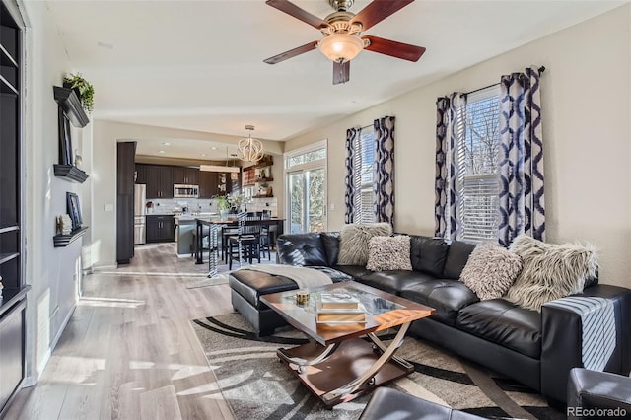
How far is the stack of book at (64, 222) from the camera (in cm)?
297.9
